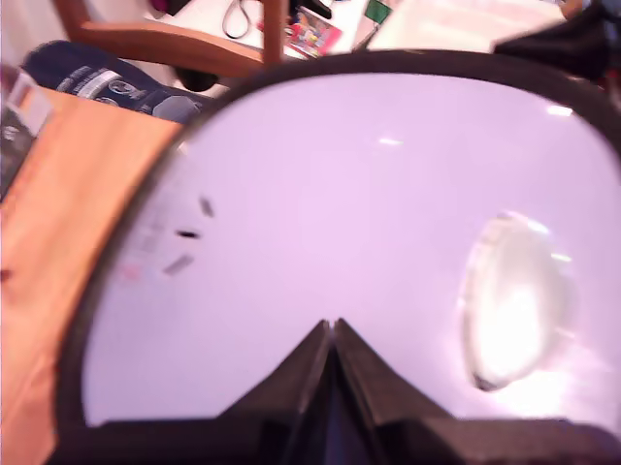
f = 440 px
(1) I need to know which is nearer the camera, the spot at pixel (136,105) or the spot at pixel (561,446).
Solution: the spot at pixel (561,446)
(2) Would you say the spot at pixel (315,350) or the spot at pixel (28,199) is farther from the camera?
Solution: the spot at pixel (28,199)
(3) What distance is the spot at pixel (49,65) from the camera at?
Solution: 55.9 cm
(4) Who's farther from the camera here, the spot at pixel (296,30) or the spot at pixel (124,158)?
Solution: the spot at pixel (296,30)
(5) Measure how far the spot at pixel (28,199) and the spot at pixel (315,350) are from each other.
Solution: 40.9 cm
